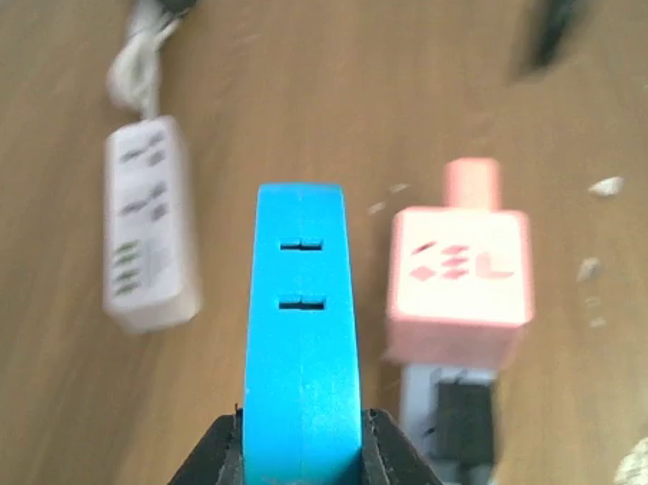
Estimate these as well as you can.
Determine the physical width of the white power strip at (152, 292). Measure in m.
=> 0.058 meters
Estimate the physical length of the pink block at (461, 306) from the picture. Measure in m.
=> 0.108 meters
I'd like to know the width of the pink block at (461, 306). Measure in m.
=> 0.061 meters
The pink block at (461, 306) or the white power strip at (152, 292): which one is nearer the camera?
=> the pink block
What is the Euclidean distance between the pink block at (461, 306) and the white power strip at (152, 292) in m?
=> 0.189 meters
